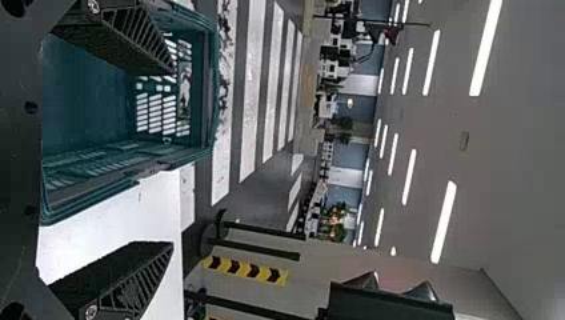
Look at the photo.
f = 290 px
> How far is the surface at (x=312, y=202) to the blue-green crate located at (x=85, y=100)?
1032 centimetres
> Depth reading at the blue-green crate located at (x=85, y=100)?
41 centimetres
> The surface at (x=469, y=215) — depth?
335 centimetres
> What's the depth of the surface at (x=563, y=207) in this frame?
203 centimetres
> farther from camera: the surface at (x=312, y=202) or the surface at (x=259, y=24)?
the surface at (x=312, y=202)
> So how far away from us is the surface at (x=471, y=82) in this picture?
385 centimetres
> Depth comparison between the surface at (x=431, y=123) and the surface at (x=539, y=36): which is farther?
the surface at (x=431, y=123)
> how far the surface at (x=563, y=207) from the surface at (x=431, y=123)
357 centimetres
